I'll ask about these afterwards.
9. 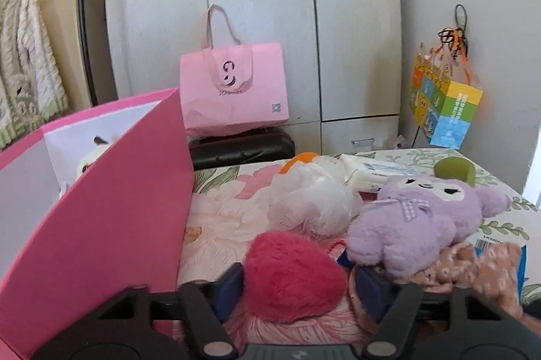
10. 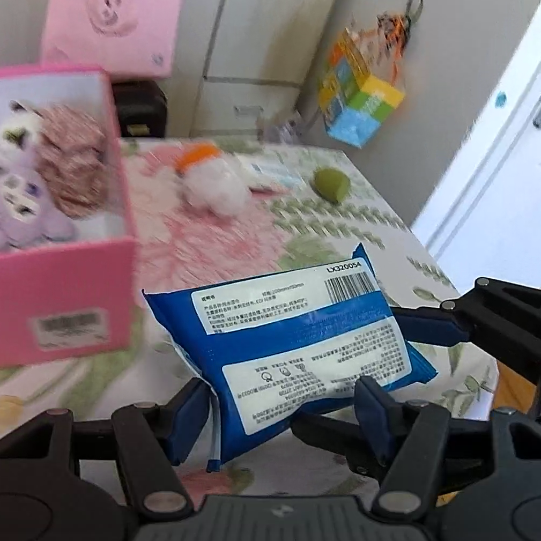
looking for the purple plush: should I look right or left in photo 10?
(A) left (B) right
(A) left
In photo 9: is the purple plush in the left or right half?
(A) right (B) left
(A) right
